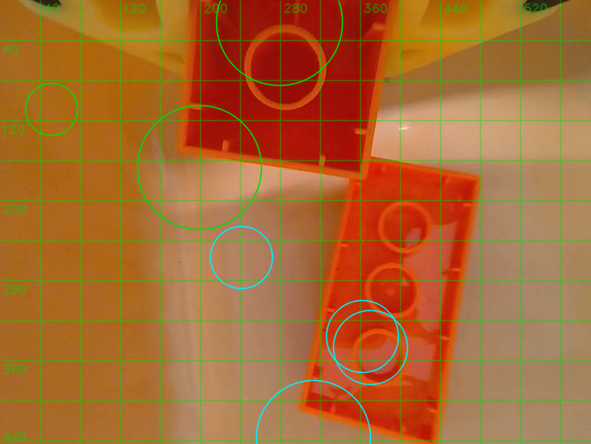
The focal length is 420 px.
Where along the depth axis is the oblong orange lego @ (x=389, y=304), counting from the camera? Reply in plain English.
Looks like 101 mm.
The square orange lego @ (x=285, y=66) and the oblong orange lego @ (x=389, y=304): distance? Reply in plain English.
They're about 61 mm apart.
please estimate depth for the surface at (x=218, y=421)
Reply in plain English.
110 mm, roughly.
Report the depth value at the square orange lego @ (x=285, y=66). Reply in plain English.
Roughly 72 mm.
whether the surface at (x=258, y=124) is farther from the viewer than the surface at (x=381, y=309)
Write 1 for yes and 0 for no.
0
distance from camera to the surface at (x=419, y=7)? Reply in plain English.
I'd estimate 61 mm.
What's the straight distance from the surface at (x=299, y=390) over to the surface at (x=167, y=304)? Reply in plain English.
That's roughly 42 mm.
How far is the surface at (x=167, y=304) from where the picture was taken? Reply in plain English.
The surface at (x=167, y=304) sits about 116 mm away.
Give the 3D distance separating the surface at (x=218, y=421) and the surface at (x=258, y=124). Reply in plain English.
~79 mm
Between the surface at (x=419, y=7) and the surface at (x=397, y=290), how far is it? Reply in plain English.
I'd say 64 mm.
